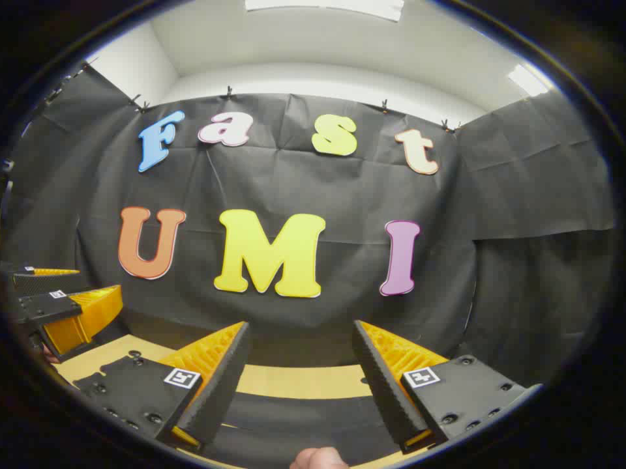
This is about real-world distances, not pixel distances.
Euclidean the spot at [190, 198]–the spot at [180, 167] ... 17 cm.
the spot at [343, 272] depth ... 72 cm.
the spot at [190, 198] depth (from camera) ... 66 cm.
